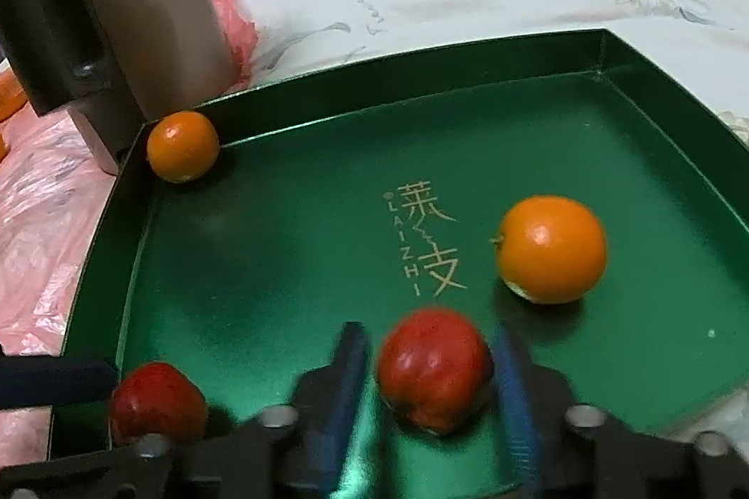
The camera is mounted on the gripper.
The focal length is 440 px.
Measure the width of the red fruit at (433, 366) from the image.
roughly 29 millimetres
What distance separates the green tray at (232, 277) from the camera?
roughly 171 millimetres
